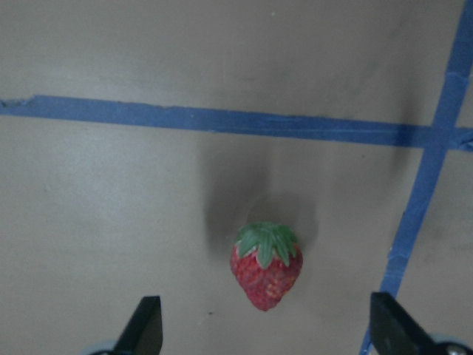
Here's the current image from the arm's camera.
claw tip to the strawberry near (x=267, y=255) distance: 3.1 cm
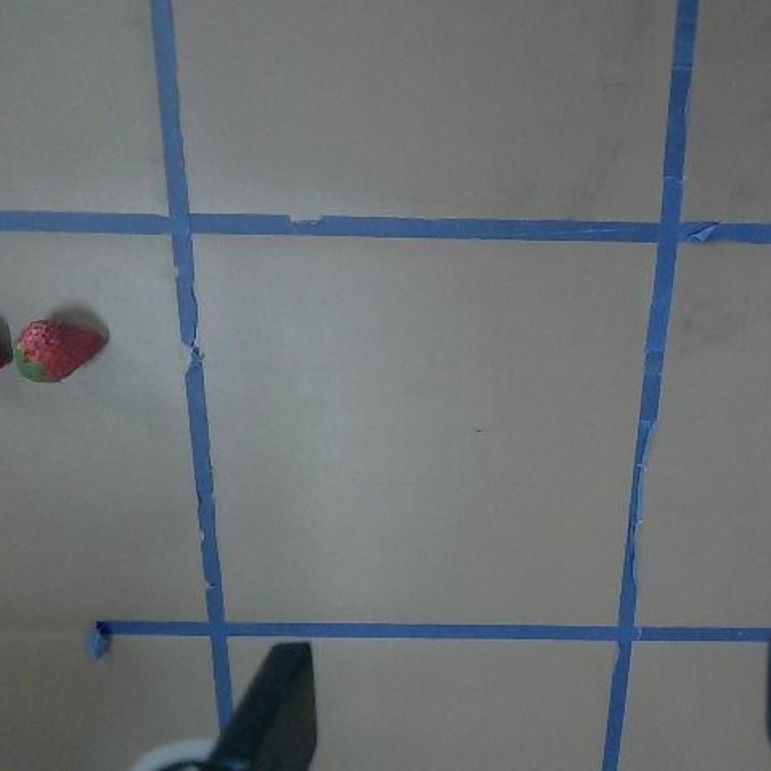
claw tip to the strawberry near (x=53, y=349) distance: 30.7 cm
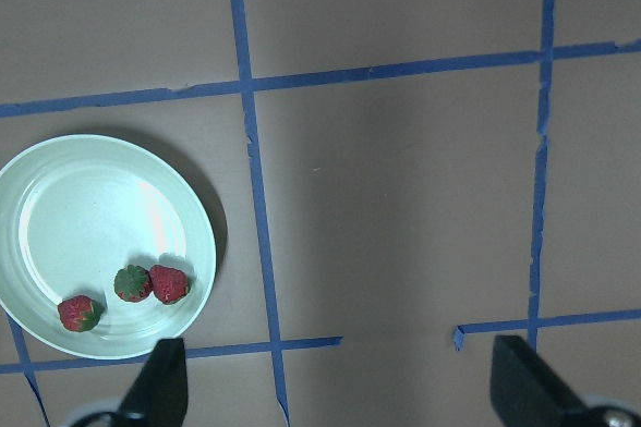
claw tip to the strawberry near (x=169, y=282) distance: 29.2 cm
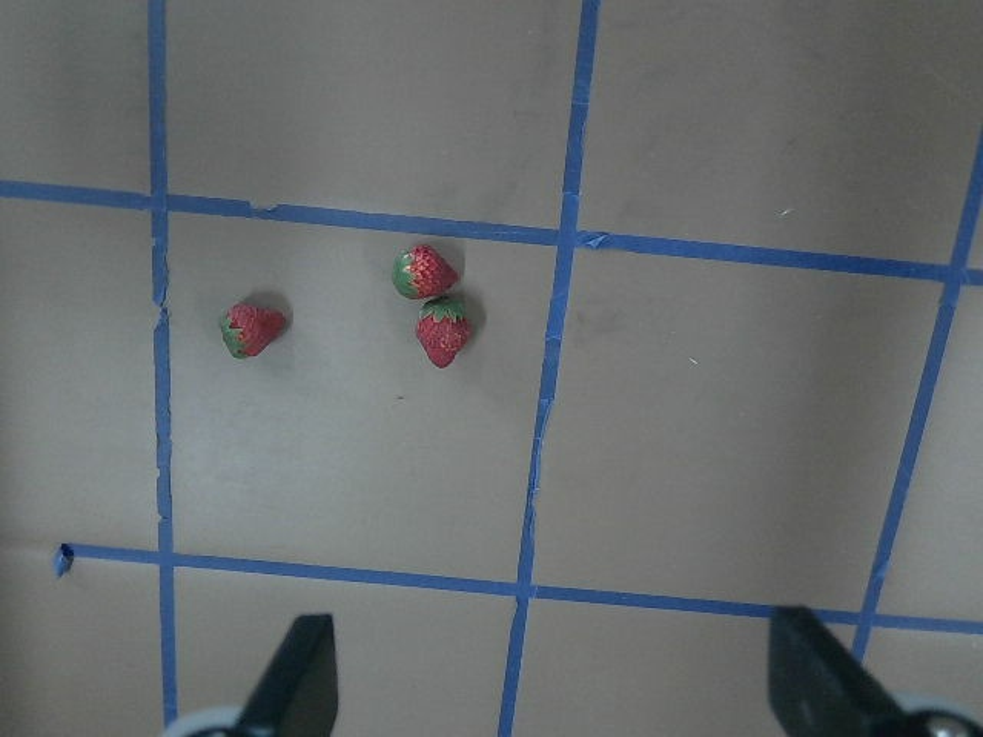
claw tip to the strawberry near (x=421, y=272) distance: 27.4 cm
